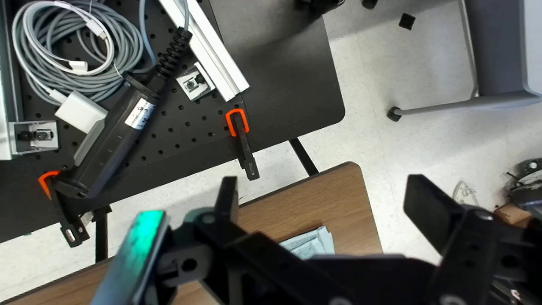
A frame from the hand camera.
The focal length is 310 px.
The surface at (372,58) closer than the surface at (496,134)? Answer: Yep
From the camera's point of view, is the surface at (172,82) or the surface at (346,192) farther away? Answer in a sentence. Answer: Seen from the camera, of the surface at (346,192) and the surface at (172,82) the further one is the surface at (346,192).
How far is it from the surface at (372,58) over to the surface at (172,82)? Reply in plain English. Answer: Straight-line distance, the surface at (372,58) to the surface at (172,82): 1096 mm.
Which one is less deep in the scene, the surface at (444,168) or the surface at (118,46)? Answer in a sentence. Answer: Looking at the surface at (444,168) and the surface at (118,46), the camera sits closer to the surface at (118,46).
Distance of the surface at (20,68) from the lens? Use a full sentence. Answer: The distance from the camera to the surface at (20,68) comes out to 414 mm.
